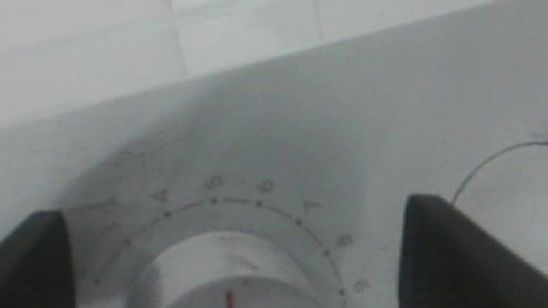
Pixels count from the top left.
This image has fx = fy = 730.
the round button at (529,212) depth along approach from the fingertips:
2cm
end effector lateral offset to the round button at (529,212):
6cm to the right
